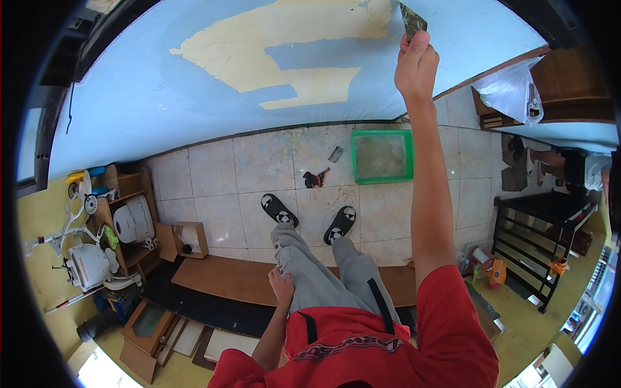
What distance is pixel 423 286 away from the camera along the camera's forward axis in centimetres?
24.8

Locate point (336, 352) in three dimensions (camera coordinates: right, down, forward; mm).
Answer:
(23, 245, 238)

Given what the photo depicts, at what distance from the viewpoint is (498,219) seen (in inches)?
51.85

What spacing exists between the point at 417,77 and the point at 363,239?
123.8 centimetres

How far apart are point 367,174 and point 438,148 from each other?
971 millimetres

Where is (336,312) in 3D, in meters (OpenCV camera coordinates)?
(0.038, 0.309, 0.458)

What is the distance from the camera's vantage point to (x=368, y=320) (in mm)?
436

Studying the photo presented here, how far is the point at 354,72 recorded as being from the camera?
0.423 m

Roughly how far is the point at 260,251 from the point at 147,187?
1.244 m

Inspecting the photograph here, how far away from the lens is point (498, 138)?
3.954 ft

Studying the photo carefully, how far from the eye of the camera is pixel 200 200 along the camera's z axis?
1.325m

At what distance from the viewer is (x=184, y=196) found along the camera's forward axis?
1.327 meters

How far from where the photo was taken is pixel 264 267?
1.395 m

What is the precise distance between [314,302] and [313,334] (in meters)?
0.152

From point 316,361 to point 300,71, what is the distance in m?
0.582

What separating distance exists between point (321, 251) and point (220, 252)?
813 millimetres

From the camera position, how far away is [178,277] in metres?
1.143

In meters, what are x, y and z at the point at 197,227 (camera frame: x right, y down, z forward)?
(-0.957, 0.247, 1.308)
